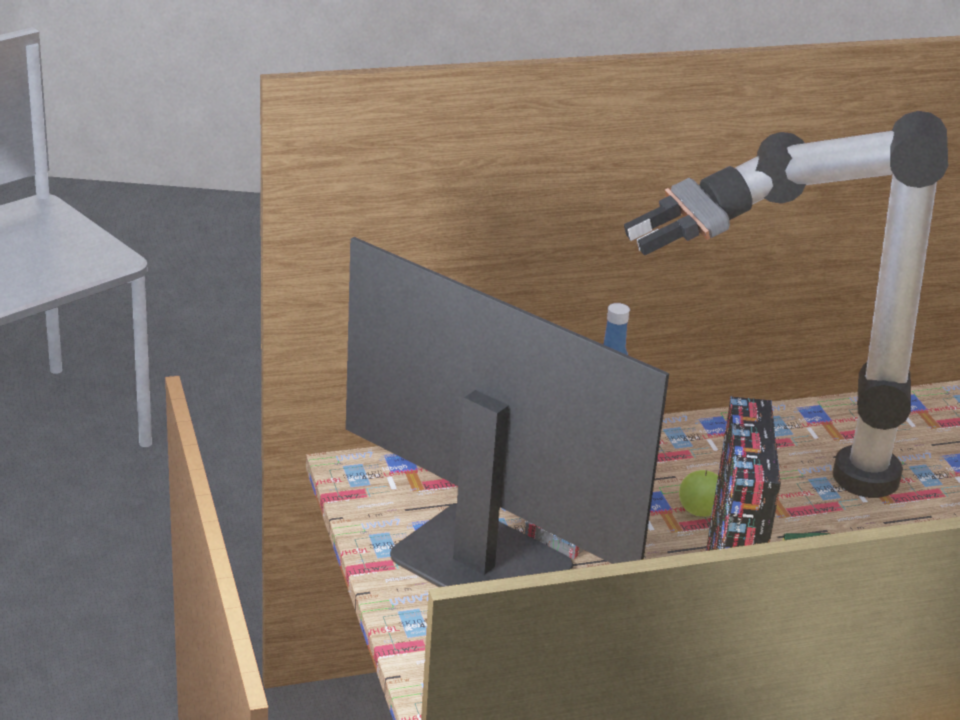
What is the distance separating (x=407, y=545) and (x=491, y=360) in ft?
1.115

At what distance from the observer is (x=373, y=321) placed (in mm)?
2458

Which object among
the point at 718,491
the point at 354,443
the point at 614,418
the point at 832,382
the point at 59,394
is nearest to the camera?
the point at 614,418

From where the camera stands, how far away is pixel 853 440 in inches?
107.09

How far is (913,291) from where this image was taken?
2549mm

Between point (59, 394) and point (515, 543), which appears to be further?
point (59, 394)

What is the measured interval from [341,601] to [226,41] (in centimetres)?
207.0

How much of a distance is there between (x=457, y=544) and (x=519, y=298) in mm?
676

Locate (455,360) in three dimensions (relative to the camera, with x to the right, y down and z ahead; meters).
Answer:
(-0.033, 0.001, 2.388)

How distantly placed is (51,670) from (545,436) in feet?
4.732

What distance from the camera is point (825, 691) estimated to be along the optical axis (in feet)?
7.297

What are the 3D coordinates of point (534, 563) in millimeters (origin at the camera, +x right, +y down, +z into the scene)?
(76, 285, 2513)

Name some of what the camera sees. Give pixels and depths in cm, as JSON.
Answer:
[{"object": "monitor", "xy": [499, 422], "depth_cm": 235.6}]

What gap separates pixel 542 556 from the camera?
2527 millimetres

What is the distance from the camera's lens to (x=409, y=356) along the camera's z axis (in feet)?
8.008

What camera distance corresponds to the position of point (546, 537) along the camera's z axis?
255.3 centimetres

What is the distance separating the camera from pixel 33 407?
4.103 metres

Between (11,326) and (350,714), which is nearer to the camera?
(350,714)
